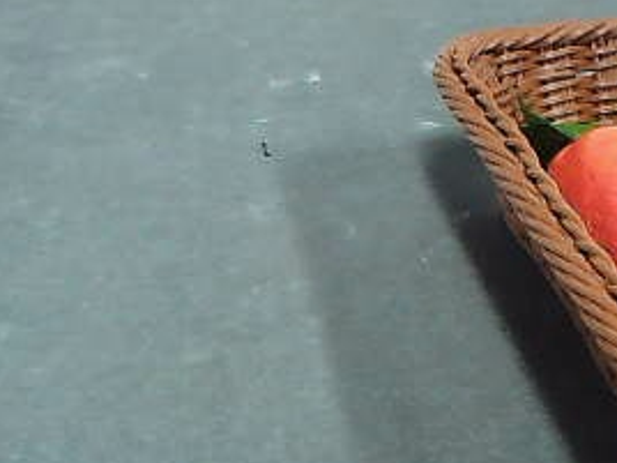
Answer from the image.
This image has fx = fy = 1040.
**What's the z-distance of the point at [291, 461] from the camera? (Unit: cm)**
Roughly 30.7 centimeters from the viewpoint.

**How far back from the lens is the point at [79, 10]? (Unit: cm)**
I'd estimate 67.7 centimeters.

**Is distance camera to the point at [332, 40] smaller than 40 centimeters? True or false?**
false

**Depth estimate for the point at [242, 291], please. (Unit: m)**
The depth is 0.386 meters.

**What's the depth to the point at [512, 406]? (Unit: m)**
It's about 0.322 meters away.

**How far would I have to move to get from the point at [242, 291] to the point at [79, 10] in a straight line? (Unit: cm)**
Around 35.4 centimeters, point to point.

